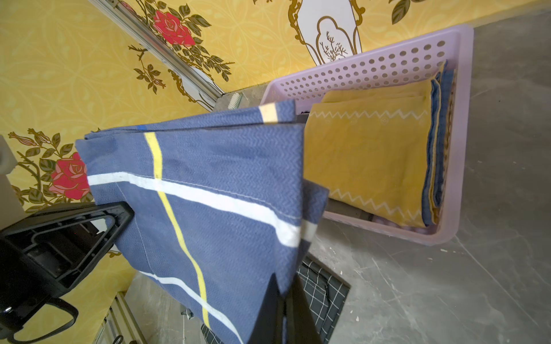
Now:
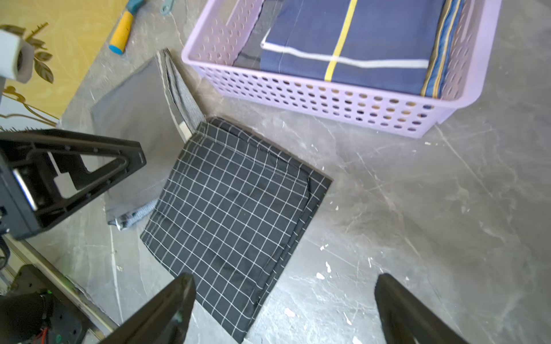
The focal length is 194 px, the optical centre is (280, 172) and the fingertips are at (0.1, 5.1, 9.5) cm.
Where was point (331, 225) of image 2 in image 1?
[353, 338]
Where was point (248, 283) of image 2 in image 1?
out of view
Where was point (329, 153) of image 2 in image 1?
[346, 256]
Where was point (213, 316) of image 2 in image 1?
out of view
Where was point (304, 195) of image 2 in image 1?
[324, 303]
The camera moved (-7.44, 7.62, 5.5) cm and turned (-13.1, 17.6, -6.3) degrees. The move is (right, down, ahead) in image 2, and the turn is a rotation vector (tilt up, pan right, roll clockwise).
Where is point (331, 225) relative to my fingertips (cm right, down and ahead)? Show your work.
Same point in image 1: (353, 338)
Lens distortion: small
Without the rotation = (353, 338) rotated by (13.1, -17.6, 6.3) degrees = (272, 270)
Parallax in x = 272 − 331 = -59 px
Pixels from centre = 272 − 280 = -8 px
Depth = (focal length × move right − pixels from centre × move ahead) ÷ parallax = (194 × (-7.44) − (-8) × 5.5) ÷ (-59) = (-1443.36 − (-44)) ÷ (-59) = -1399.36 ÷ (-59) = 23.7 cm
Right of the camera ≈ 6.2 cm
Down from the camera ≈ 6.0 cm
Offset = (right, down, depth) − fingertips = (6.2, 6.0, 23.7) − (0.1, 5.1, 9.5) = (6.1, 0.9, 14.2) cm
If I closed now, would that point be between the fingertips? no
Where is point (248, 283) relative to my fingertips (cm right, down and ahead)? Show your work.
Same point in image 1: out of view, so can't triangulate
Estimated depth ≈ 23.7 cm
Right of the camera ≈ -3.9 cm
Down from the camera ≈ 12.7 cm
Offset = (right, down, depth) − fingertips = (-3.9, 12.7, 23.7) − (0.1, 5.1, 9.5) = (-4.0, 7.6, 14.2) cm
If I closed now, would that point be between the fingertips? no
